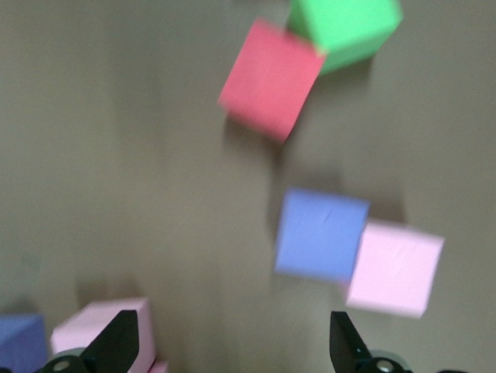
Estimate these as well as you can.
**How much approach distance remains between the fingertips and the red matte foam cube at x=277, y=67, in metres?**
0.090 metres

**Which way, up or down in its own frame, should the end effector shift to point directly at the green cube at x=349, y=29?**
up

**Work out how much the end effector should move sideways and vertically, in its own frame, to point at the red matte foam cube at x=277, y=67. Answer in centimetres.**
2.7 centimetres right, 15.7 centimetres up

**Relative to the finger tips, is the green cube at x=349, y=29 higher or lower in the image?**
higher

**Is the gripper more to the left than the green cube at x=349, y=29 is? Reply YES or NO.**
YES

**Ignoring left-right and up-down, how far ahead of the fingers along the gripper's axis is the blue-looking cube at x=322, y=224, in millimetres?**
89 millimetres

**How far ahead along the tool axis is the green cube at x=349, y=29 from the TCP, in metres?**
0.087 metres

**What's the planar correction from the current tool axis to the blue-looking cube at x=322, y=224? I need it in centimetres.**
6.2 centimetres right, 4.1 centimetres up

